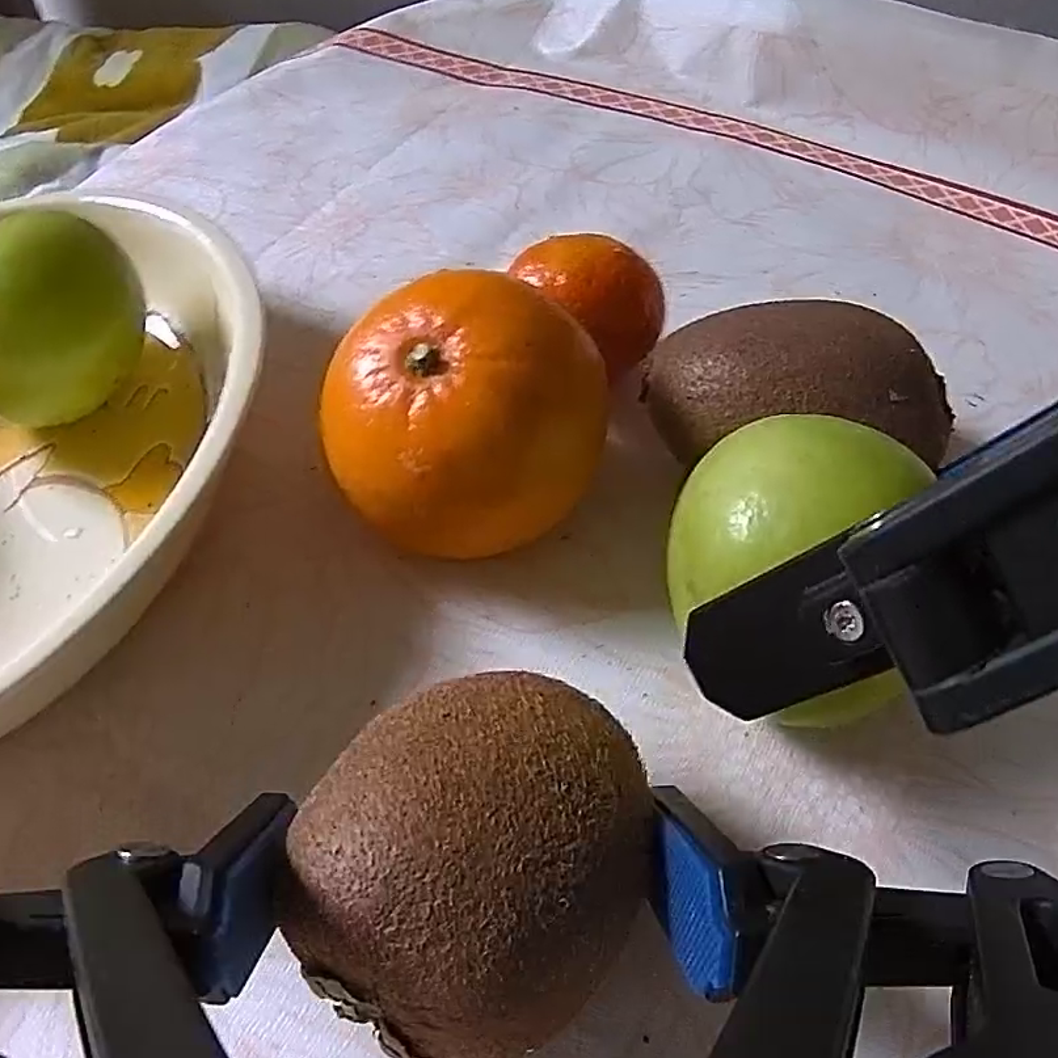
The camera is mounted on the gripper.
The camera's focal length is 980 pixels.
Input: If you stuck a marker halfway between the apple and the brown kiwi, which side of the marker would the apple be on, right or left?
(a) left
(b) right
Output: b
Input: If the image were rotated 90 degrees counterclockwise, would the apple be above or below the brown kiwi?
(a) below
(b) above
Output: b
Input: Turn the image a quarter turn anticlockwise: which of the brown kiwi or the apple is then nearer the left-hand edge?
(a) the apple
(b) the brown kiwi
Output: a
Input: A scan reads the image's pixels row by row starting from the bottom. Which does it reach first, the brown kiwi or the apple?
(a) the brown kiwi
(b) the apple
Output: a
